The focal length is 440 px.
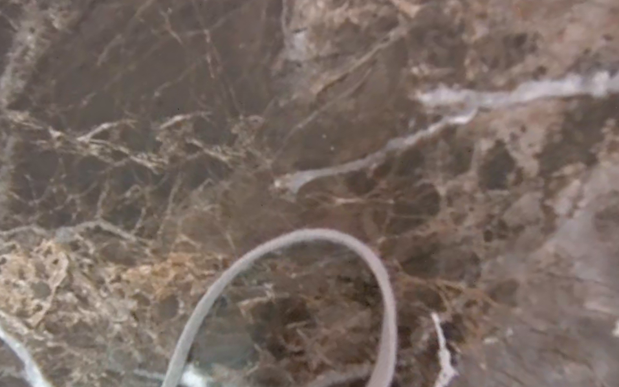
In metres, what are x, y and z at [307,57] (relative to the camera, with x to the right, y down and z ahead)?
(-0.001, -0.029, 0.104)

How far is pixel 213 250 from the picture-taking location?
11.0 cm

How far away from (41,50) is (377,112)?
87 mm

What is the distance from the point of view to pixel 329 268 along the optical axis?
0.349ft

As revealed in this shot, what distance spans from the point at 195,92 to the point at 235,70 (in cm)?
1.1

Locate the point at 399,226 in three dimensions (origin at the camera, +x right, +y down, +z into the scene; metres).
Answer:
(0.021, 0.008, 0.104)

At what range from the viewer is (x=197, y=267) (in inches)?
4.34

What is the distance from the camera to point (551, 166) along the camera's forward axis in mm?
99

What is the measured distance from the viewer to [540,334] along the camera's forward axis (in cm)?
10.2

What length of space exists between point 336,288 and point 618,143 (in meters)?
0.07

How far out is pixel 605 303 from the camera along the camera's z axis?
0.10 m

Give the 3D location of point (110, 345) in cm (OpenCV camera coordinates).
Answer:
(-5.4, 3.9, 11.4)

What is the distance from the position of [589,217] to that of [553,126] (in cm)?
2.1

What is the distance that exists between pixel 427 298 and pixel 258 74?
64 mm

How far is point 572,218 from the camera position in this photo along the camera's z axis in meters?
0.10

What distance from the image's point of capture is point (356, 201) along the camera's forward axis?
0.10 meters

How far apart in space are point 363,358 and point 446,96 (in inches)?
2.44

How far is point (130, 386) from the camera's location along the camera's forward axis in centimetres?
11.4
